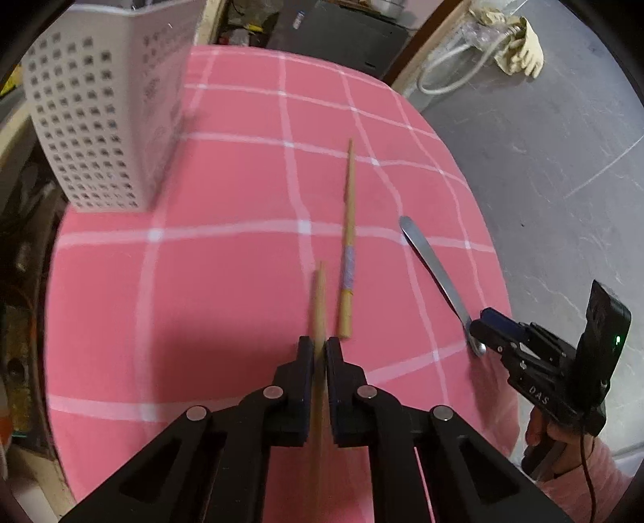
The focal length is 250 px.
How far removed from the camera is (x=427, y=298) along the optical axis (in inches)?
7.79

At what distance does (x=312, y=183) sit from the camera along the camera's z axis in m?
0.201

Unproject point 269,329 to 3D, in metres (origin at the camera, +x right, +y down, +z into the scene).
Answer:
(-0.027, 0.027, 0.136)

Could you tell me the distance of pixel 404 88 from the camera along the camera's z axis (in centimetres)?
68.7

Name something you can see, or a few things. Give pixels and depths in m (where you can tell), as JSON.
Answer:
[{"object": "pink checked tablecloth", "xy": [201, 282], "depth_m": 0.132}, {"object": "wooden chopstick", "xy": [319, 298], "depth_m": 0.153}, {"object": "spoon", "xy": [433, 266], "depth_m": 0.213}, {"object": "white perforated utensil basket", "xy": [97, 113]}]

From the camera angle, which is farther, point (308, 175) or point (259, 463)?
point (308, 175)

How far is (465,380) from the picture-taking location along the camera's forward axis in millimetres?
184

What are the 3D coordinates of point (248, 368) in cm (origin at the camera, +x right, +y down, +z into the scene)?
(-3.7, 4.7, 12.3)

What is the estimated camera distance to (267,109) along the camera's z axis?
0.223 meters

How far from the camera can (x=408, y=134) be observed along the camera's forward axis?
0.311 metres

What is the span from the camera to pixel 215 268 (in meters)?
0.138

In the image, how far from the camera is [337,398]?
0.079 meters

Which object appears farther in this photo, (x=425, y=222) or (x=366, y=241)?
(x=425, y=222)

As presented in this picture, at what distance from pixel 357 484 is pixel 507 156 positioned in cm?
84.6

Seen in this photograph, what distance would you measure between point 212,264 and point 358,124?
0.263 meters

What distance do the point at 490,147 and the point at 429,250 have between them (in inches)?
27.01

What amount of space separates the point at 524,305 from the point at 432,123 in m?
0.732

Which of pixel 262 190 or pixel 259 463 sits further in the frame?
pixel 262 190
